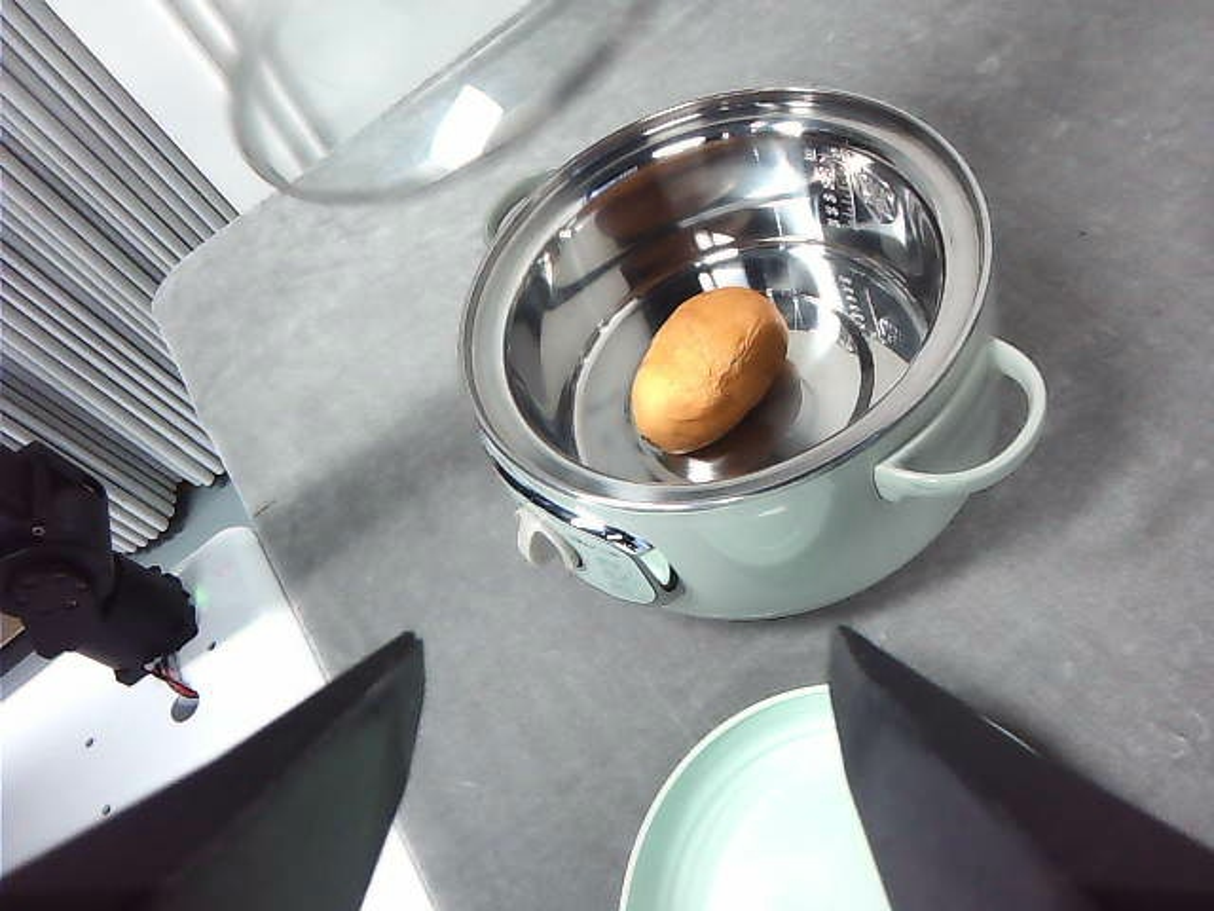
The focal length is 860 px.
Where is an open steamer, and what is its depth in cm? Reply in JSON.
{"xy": [757, 513], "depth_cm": 33.2}
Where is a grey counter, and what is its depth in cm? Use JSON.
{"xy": [1139, 230], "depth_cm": 48.0}
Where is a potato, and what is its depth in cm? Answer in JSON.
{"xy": [710, 367], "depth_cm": 40.2}
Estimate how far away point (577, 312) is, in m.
0.480
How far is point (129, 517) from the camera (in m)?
1.633
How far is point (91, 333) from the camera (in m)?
1.424
